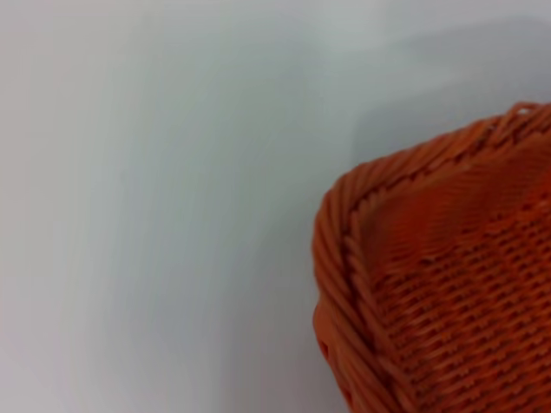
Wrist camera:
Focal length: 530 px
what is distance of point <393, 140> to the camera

approx. 310 mm

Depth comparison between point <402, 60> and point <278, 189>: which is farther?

point <402, 60>

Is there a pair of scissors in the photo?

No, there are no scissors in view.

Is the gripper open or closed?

Can't tell, no gripper is visible.

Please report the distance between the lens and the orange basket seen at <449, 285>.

approx. 254 mm

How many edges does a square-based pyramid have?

Eight edges.

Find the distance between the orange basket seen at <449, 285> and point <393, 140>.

approx. 95 mm

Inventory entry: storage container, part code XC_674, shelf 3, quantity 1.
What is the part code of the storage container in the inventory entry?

The part code is XC_674.

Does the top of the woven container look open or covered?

Open.

